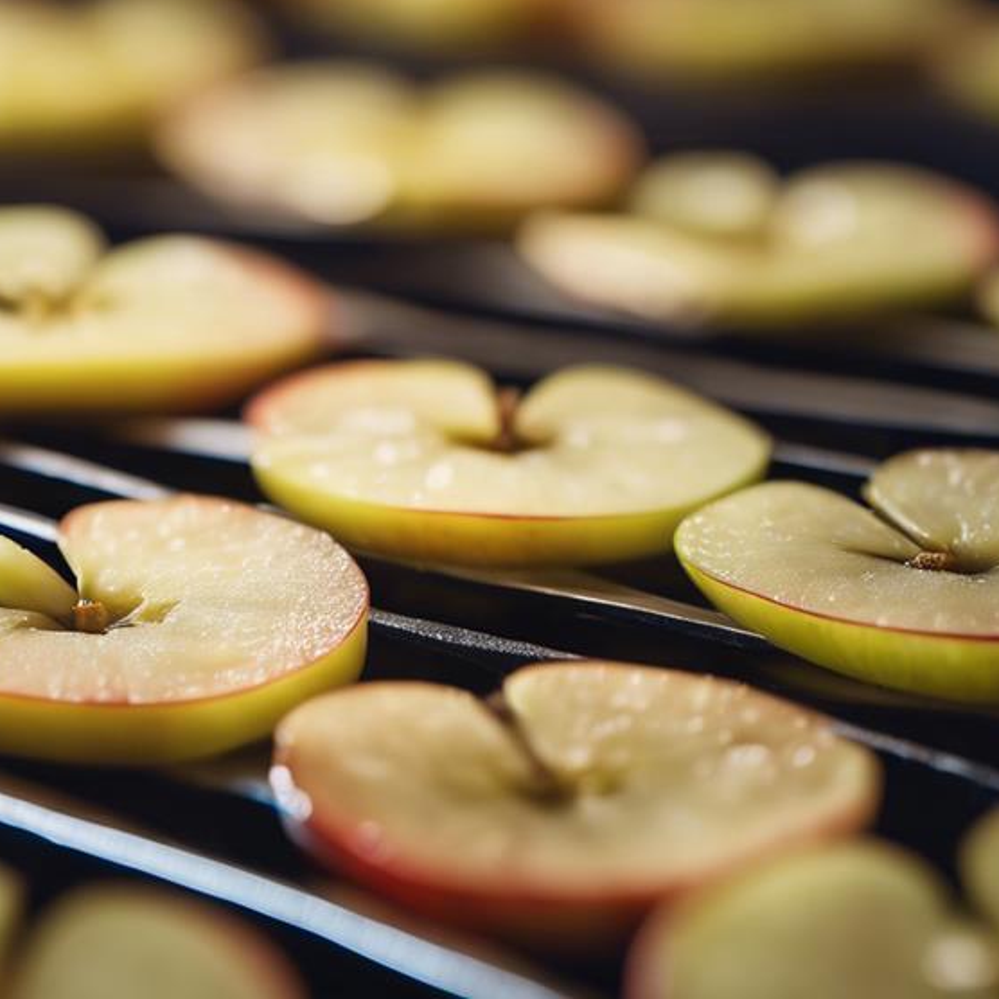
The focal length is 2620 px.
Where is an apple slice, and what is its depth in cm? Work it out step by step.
Pixel: (557, 791)
Opposite edges: (275, 796), (877, 786)
Size in the image = √((877 − 275)² + (796 − 786)²) = 602 px
Actual size ≈ 6.8 cm
Distance from the camera = focal length × actual size ÷ size in the image = 2620 × 6.8 ÷ 602 = 29.6 cm
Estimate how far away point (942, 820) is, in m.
0.31
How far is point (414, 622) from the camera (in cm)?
34.3
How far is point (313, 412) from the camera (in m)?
0.39
